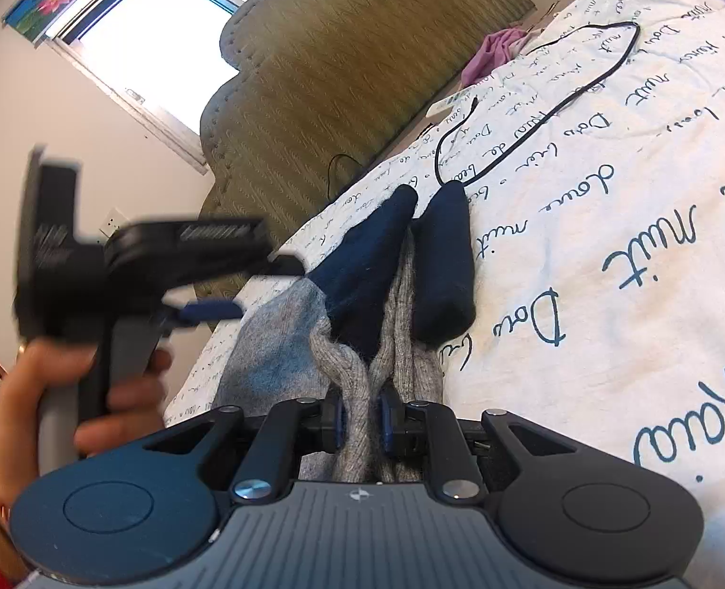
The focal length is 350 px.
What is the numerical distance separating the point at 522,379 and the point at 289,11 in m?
1.358

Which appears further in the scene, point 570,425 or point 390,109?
point 390,109

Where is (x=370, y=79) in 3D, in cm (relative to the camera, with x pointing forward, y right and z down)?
(105.8, 2.7, -73.7)

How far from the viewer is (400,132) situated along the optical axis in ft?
3.677

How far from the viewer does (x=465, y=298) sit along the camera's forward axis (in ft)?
0.514

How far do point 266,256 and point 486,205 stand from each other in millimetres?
139

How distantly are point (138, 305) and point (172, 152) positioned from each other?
1072 mm

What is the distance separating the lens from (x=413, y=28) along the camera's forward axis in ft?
3.491

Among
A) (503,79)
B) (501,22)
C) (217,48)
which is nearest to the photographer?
(503,79)

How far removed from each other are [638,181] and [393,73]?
120.8cm

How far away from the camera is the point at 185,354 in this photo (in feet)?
3.469

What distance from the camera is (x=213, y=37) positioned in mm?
997

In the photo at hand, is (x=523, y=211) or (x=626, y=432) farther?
(x=523, y=211)

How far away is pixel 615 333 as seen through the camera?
0.297 ft

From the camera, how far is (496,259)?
0.547 ft

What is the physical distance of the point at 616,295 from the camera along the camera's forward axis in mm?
98

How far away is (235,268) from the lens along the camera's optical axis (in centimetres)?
18.5

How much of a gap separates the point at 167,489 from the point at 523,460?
6.9 cm

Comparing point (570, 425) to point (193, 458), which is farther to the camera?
point (570, 425)

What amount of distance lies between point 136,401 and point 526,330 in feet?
0.584

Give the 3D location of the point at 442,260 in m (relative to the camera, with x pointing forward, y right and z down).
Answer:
(0.184, 0.042, -0.018)

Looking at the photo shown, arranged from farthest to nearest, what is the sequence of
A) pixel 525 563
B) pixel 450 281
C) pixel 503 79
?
pixel 503 79 → pixel 450 281 → pixel 525 563

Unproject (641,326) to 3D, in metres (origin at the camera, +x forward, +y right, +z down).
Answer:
(0.083, 0.085, 0.009)
